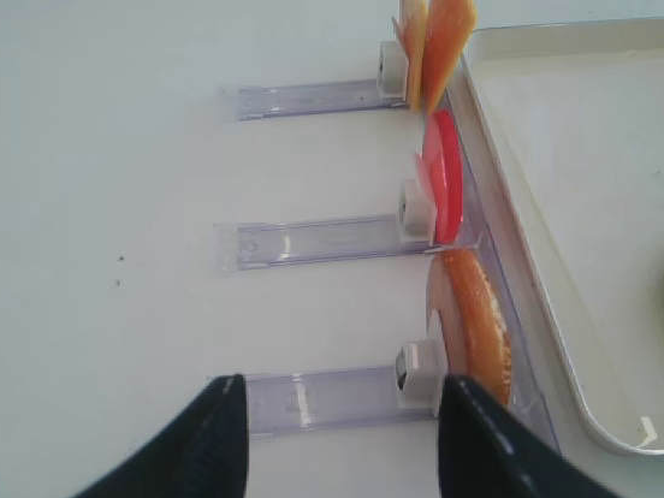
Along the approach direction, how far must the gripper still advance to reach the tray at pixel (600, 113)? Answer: 0.181m
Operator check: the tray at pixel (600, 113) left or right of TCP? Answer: right
